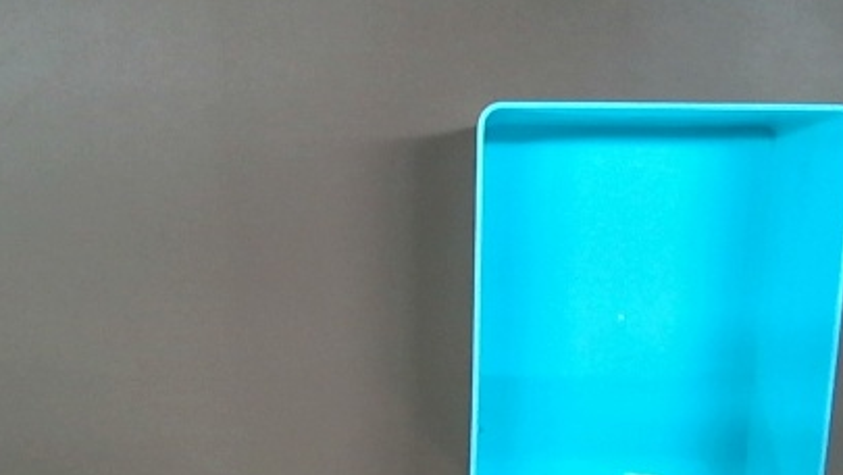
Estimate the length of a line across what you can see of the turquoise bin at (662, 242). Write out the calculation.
True span ≈ 24.5 cm
Opposite edges: (473, 334), (837, 342)
Span in the image = sqrt((837 - 473)^2 + (342 - 334)^2) = 364 px
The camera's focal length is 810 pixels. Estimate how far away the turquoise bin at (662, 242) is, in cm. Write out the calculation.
Depth = focal length * true span / span in the image = 810 * 24.5 / 364 = 54.5 cm
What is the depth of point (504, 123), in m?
0.57
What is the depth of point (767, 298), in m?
0.60
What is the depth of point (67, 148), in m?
0.59
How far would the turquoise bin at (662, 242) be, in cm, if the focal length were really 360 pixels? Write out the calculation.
Depth = focal length * true span / span in the image = 360 * 24.5 / 364 = 24.2 cm
